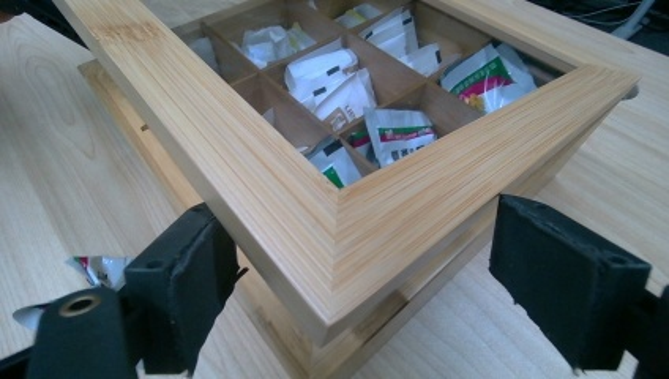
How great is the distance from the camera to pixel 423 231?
8.1 centimetres

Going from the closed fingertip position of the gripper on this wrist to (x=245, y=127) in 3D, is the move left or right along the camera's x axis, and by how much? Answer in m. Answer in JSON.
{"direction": "left", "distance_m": 0.033}

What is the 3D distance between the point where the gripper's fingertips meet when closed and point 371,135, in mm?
65

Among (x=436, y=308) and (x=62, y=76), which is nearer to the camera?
(x=436, y=308)

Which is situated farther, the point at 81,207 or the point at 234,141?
the point at 81,207

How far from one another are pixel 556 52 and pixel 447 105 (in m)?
0.080

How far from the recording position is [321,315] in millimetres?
65

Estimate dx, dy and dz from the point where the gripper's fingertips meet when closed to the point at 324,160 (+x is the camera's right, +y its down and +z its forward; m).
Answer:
(-0.013, -0.020, 0.052)

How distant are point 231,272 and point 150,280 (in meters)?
0.030

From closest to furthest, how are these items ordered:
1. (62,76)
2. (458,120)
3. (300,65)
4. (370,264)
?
1. (370,264)
2. (458,120)
3. (300,65)
4. (62,76)

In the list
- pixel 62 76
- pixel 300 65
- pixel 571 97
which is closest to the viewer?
pixel 571 97

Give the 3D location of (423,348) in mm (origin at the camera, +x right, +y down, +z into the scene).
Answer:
(49, 86, 185)

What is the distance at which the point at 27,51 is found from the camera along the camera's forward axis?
0.343 m

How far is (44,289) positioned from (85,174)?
0.287 ft

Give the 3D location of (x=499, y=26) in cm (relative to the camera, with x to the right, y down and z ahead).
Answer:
(11.0, -10.8, 22.5)

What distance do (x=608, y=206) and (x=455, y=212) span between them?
222 millimetres

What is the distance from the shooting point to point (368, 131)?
0.176 meters

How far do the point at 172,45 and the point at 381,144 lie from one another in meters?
0.101

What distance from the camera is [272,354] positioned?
182 millimetres

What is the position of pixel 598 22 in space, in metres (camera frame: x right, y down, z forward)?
(1.230, -0.773, 1.581)

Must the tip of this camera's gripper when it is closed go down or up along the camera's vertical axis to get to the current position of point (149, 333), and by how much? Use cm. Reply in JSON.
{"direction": "down", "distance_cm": 2.1}

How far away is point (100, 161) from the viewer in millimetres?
260

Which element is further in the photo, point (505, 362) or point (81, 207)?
point (81, 207)

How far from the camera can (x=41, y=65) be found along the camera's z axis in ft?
1.082

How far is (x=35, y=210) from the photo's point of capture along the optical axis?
0.768ft

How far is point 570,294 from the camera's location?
0.069 m

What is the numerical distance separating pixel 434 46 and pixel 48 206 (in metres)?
0.300
